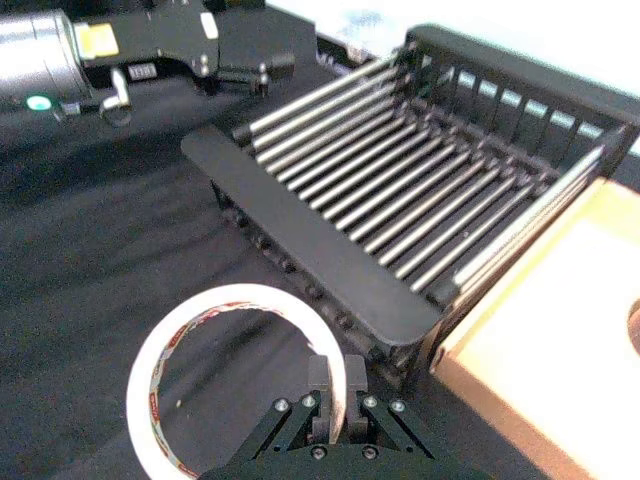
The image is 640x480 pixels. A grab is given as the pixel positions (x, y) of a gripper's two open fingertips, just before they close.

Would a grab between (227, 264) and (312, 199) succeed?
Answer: Yes

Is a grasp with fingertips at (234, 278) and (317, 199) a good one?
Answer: Yes

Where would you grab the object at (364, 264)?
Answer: [[224, 259], [351, 231]]

